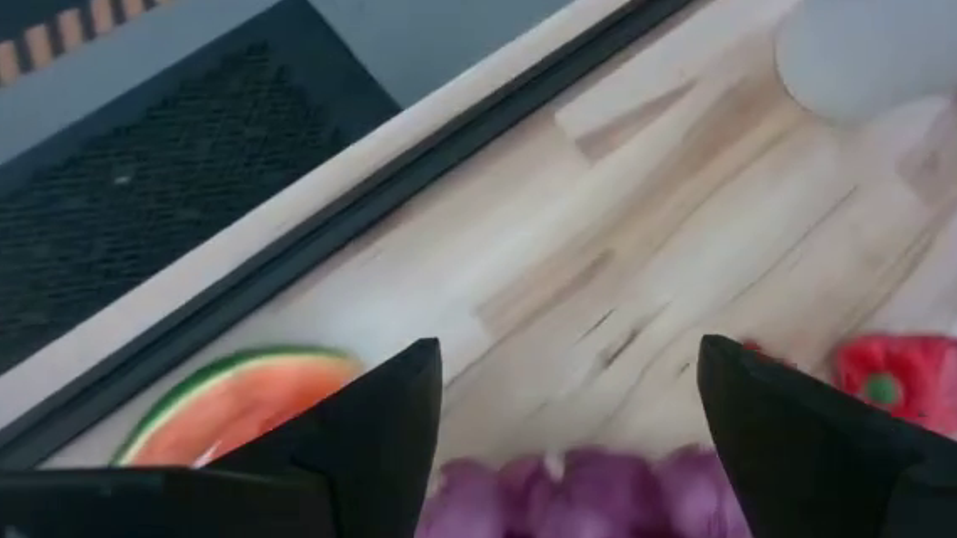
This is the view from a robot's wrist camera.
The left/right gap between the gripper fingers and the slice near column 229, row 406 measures 14 centimeters to the left.
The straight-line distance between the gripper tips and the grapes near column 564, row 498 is 15 centimeters.
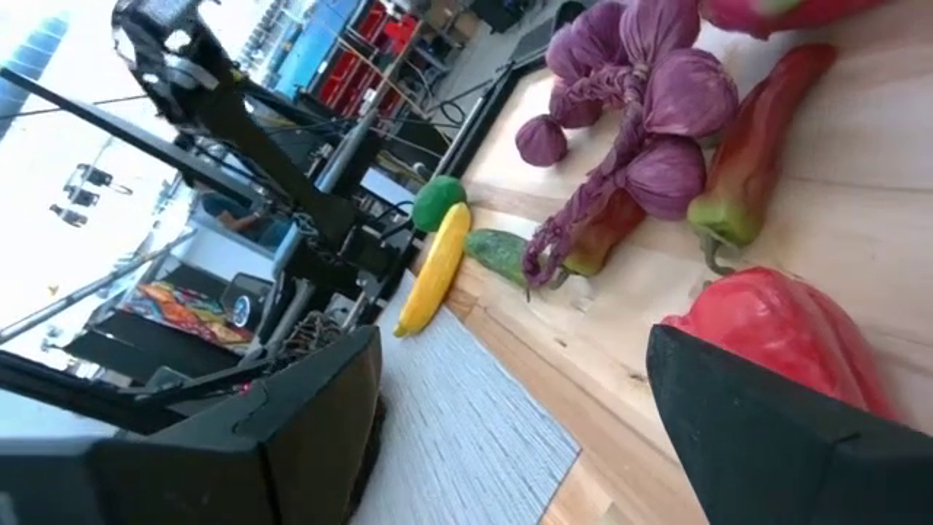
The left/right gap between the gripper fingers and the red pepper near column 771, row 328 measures 8 centimeters to the right.
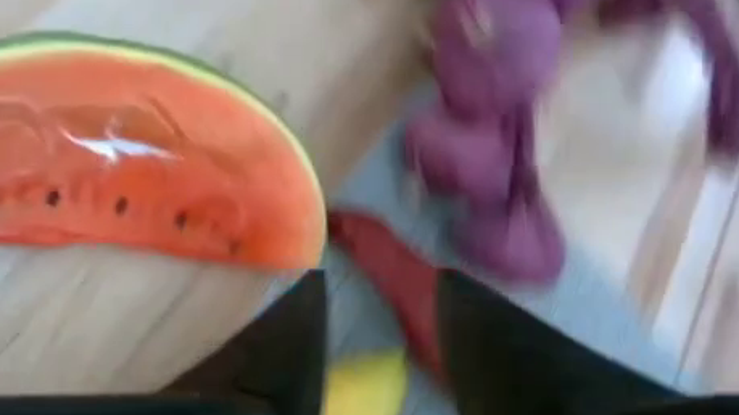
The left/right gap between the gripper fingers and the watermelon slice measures 9 centimeters to the left.
